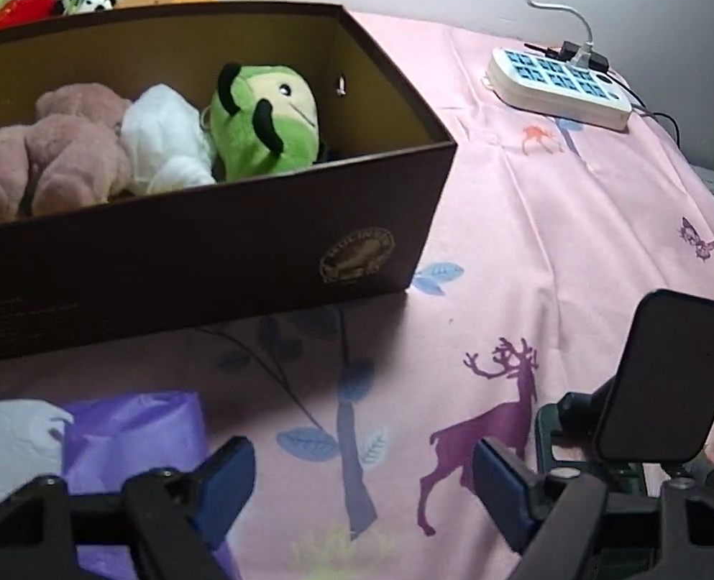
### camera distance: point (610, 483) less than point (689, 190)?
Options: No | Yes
Yes

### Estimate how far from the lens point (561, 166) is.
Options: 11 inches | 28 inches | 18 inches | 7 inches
18 inches

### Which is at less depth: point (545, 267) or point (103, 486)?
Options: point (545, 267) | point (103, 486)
point (103, 486)

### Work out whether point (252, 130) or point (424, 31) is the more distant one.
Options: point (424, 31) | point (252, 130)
point (424, 31)

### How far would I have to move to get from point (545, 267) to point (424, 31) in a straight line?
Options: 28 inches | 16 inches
16 inches

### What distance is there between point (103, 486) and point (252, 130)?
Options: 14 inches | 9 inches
9 inches

